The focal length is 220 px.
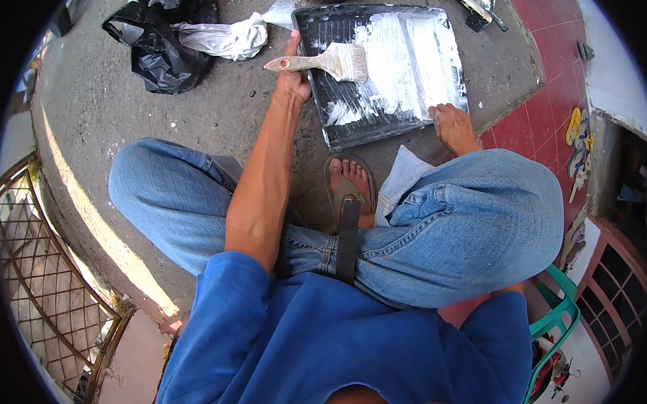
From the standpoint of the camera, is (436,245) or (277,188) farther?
(277,188)

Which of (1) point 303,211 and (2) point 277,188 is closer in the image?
(2) point 277,188

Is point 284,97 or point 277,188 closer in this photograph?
point 277,188

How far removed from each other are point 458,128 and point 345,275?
0.309 m

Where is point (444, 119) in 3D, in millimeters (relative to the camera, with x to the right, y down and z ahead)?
(210, -146, 320)

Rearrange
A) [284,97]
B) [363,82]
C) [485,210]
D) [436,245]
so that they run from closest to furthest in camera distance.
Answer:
1. [485,210]
2. [436,245]
3. [284,97]
4. [363,82]

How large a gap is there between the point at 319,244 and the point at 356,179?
214 millimetres

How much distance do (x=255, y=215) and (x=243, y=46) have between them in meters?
0.362

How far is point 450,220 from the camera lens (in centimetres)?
15.9

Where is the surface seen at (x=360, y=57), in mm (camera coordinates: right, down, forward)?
(65, -267, 333)

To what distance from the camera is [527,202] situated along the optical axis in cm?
10.0

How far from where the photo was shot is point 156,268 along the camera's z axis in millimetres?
623

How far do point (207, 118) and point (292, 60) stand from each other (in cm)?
28.9

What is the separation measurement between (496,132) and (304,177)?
0.555 m

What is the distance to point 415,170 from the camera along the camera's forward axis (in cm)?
26.3

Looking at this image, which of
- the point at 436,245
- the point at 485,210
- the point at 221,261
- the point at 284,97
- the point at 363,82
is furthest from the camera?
the point at 363,82

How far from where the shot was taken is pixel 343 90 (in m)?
0.365

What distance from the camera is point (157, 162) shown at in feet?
0.610

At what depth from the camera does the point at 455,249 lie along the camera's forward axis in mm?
152

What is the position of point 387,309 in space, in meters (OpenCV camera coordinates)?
(0.078, 0.133, 0.239)

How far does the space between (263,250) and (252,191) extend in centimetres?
7.2

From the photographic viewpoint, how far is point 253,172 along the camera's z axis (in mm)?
266

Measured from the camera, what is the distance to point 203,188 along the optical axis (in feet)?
0.755
